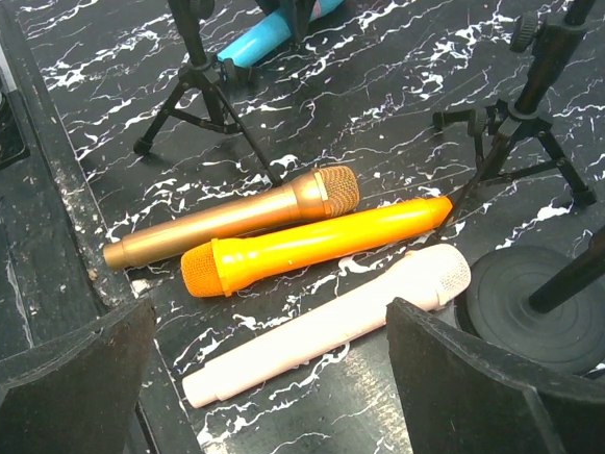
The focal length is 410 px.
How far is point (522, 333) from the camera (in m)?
0.302
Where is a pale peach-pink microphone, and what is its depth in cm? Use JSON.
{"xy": [324, 323], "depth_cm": 30.6}
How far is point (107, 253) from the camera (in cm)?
36.4
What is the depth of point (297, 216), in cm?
35.7
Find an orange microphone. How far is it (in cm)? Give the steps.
Position in the image: (313, 245)
Edges: (182, 276), (439, 223)
Size in the image = √((439 - 182)² + (276 - 223)²) = 262 px
True size ≈ 22.0 cm
Distance = focal length · true size / size in the image = 410 · 22.0 / 262 = 34.4 cm
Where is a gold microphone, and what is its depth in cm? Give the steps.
Position in the image: (241, 213)
Edges: (103, 248), (358, 184)
Size in the image = √((358 - 103)² + (248 - 184)²) = 263 px
True size ≈ 23.3 cm
Distance = focal length · true size / size in the image = 410 · 23.3 / 263 = 36.3 cm
